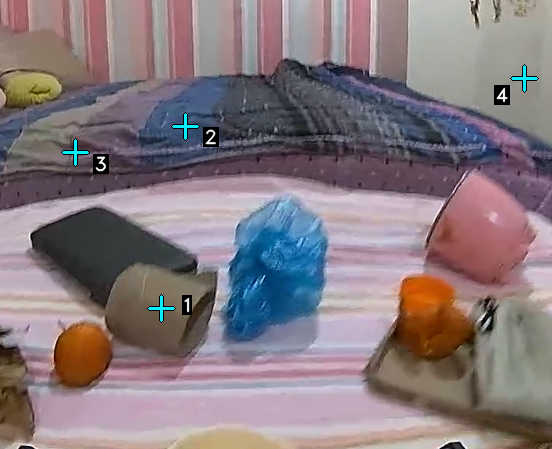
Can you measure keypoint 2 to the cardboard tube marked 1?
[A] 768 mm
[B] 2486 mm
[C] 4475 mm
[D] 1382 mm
[A] 768 mm
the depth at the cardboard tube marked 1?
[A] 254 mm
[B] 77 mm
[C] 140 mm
[A] 254 mm
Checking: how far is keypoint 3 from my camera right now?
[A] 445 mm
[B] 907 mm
[B] 907 mm
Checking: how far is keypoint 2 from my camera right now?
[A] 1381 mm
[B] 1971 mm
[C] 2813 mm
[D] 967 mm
[D] 967 mm
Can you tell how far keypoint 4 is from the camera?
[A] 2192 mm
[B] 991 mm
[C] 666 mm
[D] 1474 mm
[A] 2192 mm
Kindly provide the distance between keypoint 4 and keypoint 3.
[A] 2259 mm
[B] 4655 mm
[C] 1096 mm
[A] 2259 mm
